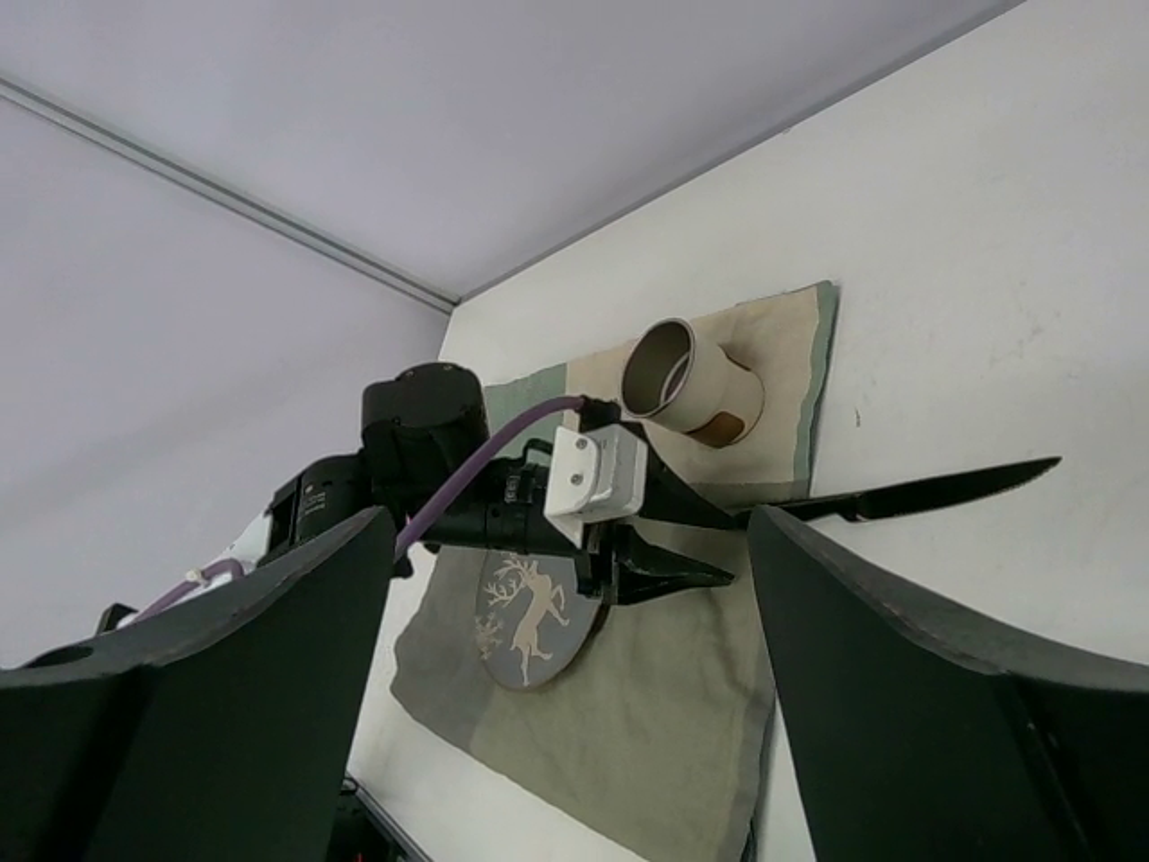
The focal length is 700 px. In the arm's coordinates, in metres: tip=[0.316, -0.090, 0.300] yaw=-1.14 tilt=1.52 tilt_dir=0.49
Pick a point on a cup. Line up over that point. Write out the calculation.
Cup: at (684, 385)
Going straight down, the gripper lands at: (1091, 720)
Gap right in the picture ≈ -0.136 m
Gap up in the picture ≈ 0.230 m
Picture right, in the arm's axes = (cos(yaw), sin(yaw)) = (cos(-1.14), sin(-1.14)) = (0.418, -0.909)
Picture up, in the arm's axes = (-sin(yaw), cos(yaw)) = (0.909, 0.418)
Move = gap right × picture right + gap up × picture up = -0.136 × (0.418, -0.909) + 0.230 × (0.909, 0.418) = (0.152, 0.220) m
New position = tip + move = (0.316, -0.090) + (0.152, 0.220) = (0.468, 0.130) m
Distance to move = √(0.152² + 0.220²) = 0.267 m
Already lined up (within 0.02 m)? 0.267 ≥ 0.02, so no
